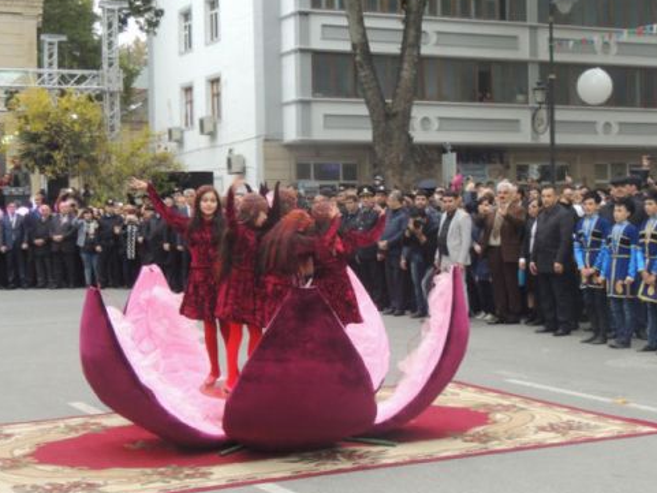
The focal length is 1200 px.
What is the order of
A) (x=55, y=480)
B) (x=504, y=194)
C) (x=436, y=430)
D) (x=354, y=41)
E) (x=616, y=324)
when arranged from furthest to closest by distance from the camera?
1. (x=354, y=41)
2. (x=504, y=194)
3. (x=616, y=324)
4. (x=436, y=430)
5. (x=55, y=480)

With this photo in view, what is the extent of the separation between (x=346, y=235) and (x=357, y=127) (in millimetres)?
29230

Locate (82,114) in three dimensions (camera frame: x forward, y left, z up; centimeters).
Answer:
(3362, 688, 371)

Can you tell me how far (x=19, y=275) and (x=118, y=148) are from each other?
8.52 metres

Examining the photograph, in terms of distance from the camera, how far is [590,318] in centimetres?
1516

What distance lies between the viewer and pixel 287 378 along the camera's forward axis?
761cm

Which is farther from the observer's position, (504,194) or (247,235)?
(504,194)

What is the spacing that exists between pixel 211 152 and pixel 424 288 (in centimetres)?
2411

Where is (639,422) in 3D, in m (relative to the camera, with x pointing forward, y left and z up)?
(9.19, -2.39, -1.35)

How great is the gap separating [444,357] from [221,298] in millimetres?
2065

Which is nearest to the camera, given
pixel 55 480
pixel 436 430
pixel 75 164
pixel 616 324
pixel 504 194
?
pixel 55 480

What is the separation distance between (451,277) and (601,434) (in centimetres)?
161

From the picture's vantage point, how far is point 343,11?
124ft

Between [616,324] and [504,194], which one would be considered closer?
[616,324]

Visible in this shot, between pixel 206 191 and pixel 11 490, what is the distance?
3792mm

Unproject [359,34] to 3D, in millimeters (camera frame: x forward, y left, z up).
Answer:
(28351, -743, 5008)

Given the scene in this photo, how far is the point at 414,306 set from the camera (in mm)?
18965

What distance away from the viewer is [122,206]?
86.8ft

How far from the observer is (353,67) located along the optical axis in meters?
38.5

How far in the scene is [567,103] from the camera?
42397 mm

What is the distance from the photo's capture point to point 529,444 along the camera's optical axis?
8395 millimetres

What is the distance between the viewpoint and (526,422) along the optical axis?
9230 millimetres

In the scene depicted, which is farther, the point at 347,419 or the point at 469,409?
the point at 469,409
